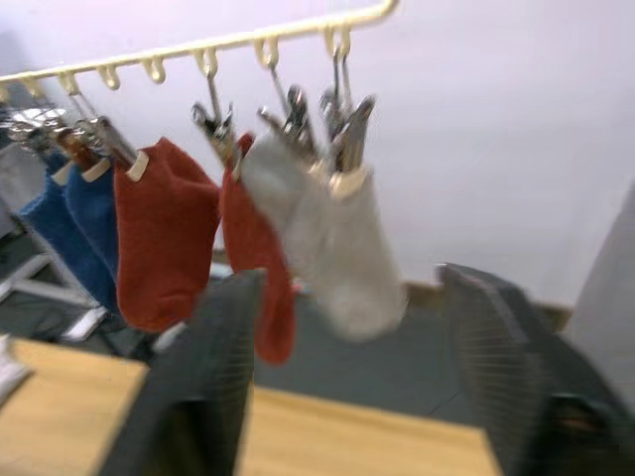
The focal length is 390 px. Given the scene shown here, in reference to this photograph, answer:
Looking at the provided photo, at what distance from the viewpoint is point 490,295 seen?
79 millimetres

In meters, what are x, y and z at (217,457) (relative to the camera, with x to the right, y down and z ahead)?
(-0.018, 0.039, 0.068)

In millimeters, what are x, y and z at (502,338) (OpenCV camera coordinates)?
(34, 19, 72)

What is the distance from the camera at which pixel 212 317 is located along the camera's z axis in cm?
7.5

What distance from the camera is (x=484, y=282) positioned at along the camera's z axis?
0.084 m

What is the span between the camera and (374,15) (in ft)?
0.502

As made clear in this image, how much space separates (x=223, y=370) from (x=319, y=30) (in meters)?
0.146

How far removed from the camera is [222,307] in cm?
7.9

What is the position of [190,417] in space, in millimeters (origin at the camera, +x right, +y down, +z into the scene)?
(-20, 29, 62)

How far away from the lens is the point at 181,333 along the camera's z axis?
0.074 meters

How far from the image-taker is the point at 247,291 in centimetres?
8.7

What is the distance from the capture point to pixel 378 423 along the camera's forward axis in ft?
1.139

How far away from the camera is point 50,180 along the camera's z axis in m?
0.245
